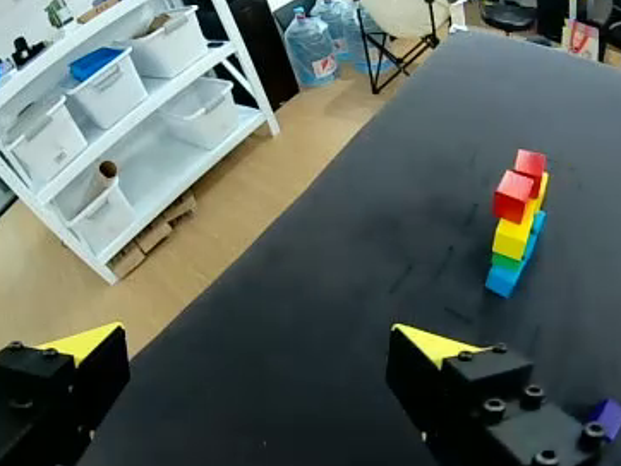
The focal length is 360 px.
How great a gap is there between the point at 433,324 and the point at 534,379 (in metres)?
0.12

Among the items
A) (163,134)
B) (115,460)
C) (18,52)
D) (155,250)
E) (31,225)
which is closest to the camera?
(115,460)

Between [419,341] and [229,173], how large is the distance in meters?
1.70

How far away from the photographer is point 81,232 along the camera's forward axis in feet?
4.15

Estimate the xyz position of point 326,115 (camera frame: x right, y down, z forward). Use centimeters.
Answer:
(9.5, -61.2, 182.9)

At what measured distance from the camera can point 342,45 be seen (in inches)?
76.94

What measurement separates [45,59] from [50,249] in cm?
124.1

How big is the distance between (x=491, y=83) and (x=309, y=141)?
48.71 inches

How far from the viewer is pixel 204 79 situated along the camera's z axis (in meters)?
1.59

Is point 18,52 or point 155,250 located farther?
point 155,250

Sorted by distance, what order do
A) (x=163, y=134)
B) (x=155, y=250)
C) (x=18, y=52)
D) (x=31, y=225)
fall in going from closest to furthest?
1. (x=18, y=52)
2. (x=155, y=250)
3. (x=163, y=134)
4. (x=31, y=225)

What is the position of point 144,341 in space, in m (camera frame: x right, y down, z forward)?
(-0.612, 0.430, 1.231)

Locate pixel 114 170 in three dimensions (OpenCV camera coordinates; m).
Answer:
(-0.757, -0.235, 1.237)

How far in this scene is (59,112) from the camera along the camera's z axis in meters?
0.98

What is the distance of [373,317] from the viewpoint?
365mm

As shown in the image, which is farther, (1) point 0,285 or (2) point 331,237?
(1) point 0,285

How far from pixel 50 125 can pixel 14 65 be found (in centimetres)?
32.3

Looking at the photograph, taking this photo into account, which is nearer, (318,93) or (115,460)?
(115,460)

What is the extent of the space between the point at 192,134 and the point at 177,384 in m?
1.40

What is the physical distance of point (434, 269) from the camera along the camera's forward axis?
37.9 centimetres

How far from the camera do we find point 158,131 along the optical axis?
5.747 ft

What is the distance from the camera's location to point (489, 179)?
0.43m

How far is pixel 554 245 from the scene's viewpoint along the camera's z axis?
0.35m
